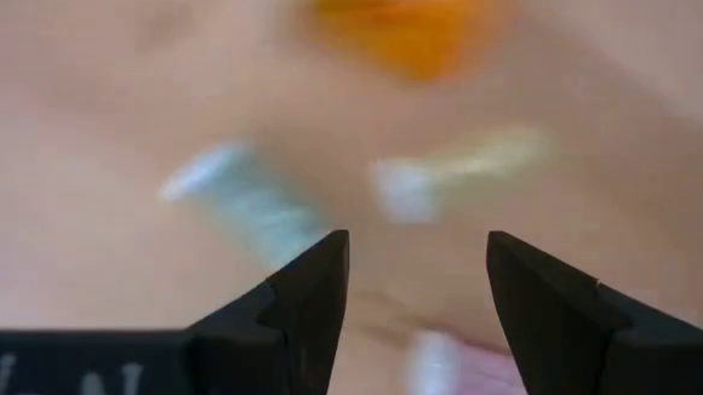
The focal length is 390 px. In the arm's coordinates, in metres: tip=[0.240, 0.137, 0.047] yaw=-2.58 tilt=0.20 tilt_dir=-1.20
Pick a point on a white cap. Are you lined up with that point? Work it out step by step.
White cap: pixel (401, 177)
Where the gripper would land: (405, 198)
Offset right in the image: about -0.001 m
Offset up in the image: about 0.009 m
Image right, in the arm's axes = (cos(yaw), sin(yaw)) = (cos(-2.58), sin(-2.58)) = (-0.846, -0.533)
Image up, in the arm's axes = (-sin(yaw), cos(yaw)) = (0.533, -0.846)
Move = offset right * image right + offset up * image up = -0.001 * (-0.846, -0.533) + 0.009 * (0.533, -0.846) = (0.006, -0.007) m
Target = tip + move = (0.240, 0.137) + (0.006, -0.007) = (0.246, 0.130) m
Distance to move = sqrt(0.006^2 + (-0.007)^2) = 0.009 m
Lined up (within 0.02 m)? 0.009 < 0.02, so yes
